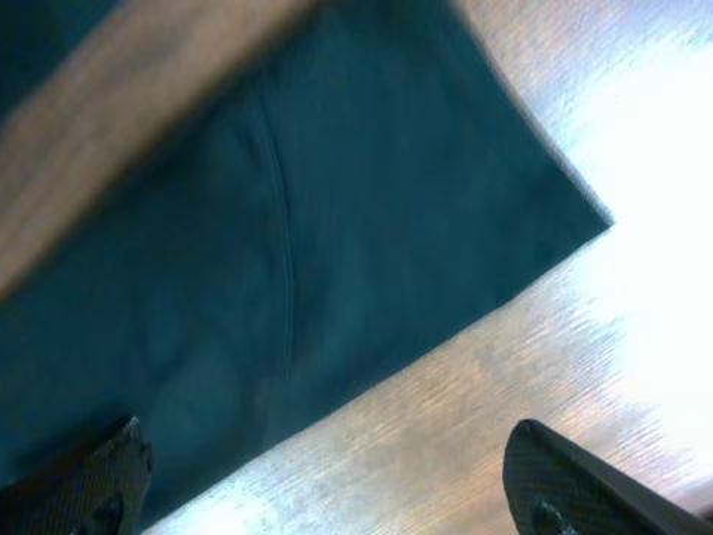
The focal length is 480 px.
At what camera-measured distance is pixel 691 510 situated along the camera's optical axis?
238 millimetres

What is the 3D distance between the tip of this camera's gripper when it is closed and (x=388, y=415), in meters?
0.137

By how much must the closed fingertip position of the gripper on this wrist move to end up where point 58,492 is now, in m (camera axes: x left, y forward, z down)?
(0.034, -0.033, -0.004)

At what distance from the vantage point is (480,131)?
0.588ft

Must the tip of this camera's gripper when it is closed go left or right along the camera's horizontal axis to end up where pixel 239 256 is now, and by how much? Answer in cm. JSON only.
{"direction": "left", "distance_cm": 4.3}

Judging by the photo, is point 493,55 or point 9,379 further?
point 9,379

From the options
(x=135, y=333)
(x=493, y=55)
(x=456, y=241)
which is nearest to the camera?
(x=493, y=55)

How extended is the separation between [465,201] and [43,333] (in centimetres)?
20.0

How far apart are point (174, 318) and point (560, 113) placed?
17.7 centimetres

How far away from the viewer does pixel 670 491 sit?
23.4 centimetres

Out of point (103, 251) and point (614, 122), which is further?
point (103, 251)

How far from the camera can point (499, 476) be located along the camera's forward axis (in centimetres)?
23.5

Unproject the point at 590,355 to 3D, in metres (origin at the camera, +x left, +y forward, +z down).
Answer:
(-0.099, 0.210, 0.037)

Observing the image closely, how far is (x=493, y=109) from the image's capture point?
6.93 inches

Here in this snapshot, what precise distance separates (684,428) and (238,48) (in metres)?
0.246

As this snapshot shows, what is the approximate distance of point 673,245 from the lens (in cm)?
19.2

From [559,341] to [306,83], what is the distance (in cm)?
14.6

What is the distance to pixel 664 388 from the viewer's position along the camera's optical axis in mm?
214

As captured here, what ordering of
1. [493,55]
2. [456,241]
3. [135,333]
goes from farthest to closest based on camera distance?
[135,333] > [456,241] > [493,55]

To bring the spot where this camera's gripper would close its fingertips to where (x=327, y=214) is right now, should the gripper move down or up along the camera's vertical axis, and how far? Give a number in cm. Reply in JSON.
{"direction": "up", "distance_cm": 5.6}

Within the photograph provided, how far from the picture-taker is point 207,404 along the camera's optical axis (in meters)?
0.228

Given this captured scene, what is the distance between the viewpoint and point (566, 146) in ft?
0.590

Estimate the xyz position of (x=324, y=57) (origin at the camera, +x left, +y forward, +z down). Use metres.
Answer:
(0.012, 0.172, -0.075)

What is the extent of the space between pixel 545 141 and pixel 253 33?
11.3cm

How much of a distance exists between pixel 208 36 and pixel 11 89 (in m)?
0.084

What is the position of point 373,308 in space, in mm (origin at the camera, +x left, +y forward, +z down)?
(-7, 206, 17)
